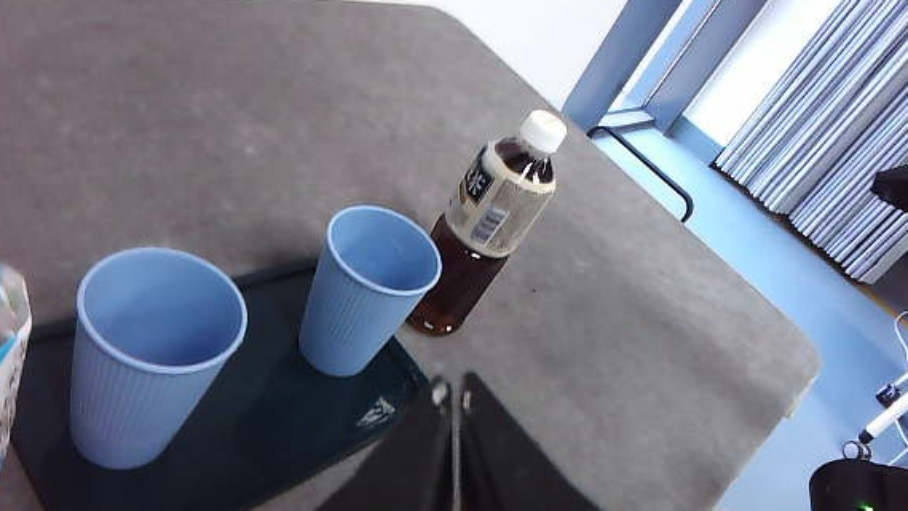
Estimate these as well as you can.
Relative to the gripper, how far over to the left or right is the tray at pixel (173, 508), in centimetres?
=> 16 cm to the left
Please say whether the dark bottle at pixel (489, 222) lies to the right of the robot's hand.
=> yep
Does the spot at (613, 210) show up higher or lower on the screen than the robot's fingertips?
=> higher
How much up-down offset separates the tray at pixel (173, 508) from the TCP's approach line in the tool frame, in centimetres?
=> 23 cm down
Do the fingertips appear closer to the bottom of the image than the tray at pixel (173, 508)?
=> nope
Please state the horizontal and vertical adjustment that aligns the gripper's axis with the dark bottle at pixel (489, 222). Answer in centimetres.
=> 2 cm to the right / 12 cm down
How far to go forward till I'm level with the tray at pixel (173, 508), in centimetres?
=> ~23 cm
